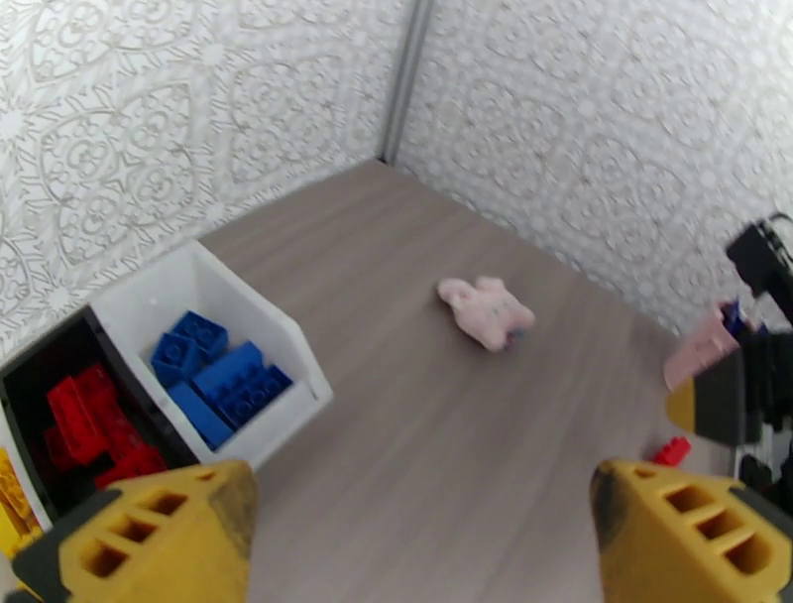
To find the small blue brick located at [177, 356] in the image after spotting the pinkish toy, should I look left or right? Return JSON. -> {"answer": "left"}
To crop the blue lego located at [238, 367] out of this picture while leaving the pinkish toy in, which edge, right or left, should the crop come from? Return JSON. -> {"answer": "left"}
